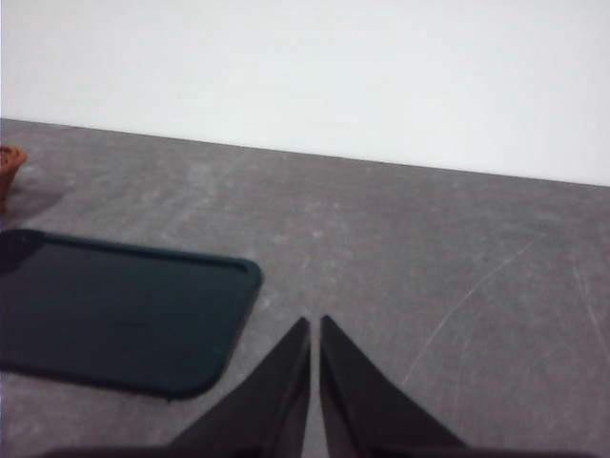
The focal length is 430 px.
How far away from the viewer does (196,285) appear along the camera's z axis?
0.38 m

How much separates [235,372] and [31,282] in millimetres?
204

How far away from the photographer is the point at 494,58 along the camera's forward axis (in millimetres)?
626

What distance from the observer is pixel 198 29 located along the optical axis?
26.07 inches

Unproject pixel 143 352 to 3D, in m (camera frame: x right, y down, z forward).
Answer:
(-0.121, 0.090, 0.310)

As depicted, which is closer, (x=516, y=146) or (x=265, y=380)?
(x=265, y=380)

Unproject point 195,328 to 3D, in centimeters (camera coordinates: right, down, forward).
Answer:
(-9.1, 7.9, 33.5)

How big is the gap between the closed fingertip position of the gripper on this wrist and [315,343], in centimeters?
22.1

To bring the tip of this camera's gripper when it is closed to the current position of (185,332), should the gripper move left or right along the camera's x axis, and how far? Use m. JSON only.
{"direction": "left", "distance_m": 0.099}

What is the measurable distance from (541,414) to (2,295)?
0.42 metres

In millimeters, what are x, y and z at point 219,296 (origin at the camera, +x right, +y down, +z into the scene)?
(-80, 59, 372)

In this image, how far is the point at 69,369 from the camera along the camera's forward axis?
28.9 centimetres

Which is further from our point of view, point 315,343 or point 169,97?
point 169,97

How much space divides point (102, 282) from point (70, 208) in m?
0.17

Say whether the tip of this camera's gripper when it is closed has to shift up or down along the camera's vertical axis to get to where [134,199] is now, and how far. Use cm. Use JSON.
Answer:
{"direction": "up", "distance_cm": 6.4}

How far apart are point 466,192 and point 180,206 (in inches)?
15.78

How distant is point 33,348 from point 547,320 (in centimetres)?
41.4

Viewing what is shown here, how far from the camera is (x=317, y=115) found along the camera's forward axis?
0.69m

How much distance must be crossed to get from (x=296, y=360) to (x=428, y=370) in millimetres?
255

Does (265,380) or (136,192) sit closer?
(265,380)

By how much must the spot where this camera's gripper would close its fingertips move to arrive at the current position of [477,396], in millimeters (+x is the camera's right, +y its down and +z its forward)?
(114, 89, 180)

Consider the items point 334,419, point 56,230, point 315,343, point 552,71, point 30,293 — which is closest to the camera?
point 334,419

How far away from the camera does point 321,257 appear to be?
0.45 m

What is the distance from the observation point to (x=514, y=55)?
2.039ft

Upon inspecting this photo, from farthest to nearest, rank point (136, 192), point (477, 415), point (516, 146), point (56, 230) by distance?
point (516, 146), point (136, 192), point (56, 230), point (477, 415)

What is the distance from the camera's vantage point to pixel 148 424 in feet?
0.87

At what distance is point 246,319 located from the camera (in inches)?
13.94
